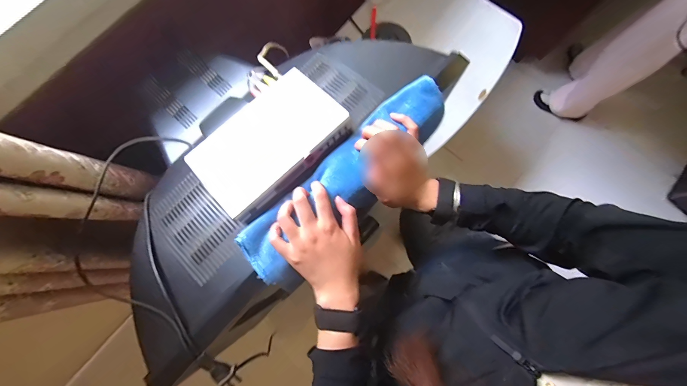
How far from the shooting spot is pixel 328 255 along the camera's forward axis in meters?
0.355

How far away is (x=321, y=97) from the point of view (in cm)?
41.4

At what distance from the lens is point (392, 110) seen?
1.349ft

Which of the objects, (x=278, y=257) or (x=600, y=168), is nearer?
(x=278, y=257)

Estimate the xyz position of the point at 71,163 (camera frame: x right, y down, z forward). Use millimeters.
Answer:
(-397, -43, 441)

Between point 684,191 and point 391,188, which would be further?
point 684,191

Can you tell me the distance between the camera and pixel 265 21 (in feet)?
2.841

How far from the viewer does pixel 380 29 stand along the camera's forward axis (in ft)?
3.063

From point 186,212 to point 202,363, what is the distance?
0.656 feet

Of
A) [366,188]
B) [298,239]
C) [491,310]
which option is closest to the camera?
[491,310]

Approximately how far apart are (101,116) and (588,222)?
1035 mm

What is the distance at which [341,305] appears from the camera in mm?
351

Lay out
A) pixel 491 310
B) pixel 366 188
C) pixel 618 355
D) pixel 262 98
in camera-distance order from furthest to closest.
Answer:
pixel 262 98 → pixel 366 188 → pixel 491 310 → pixel 618 355

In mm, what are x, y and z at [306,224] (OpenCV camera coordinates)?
(-44, 37, 357)

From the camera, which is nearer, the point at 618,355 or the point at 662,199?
the point at 618,355

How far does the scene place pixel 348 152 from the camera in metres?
0.397

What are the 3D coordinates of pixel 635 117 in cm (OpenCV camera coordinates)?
(123.3, -32.0, 127.6)

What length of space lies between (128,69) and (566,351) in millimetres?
1028

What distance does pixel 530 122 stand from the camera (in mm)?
1453

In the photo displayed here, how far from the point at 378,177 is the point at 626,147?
5.161 feet

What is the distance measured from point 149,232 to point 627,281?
0.560 m

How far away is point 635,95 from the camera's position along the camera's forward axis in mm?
1201

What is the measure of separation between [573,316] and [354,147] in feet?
0.911
